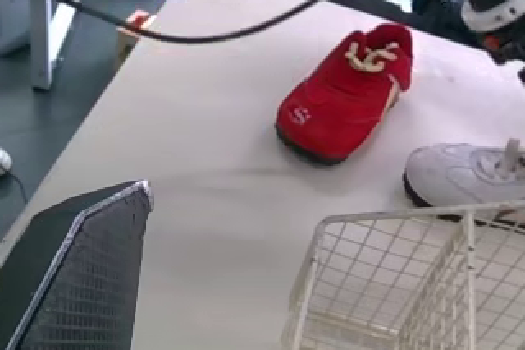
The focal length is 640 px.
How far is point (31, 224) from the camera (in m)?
0.079
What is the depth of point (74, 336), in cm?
7.2
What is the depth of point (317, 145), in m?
0.517
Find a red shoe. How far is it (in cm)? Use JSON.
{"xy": [342, 102], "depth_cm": 53.1}
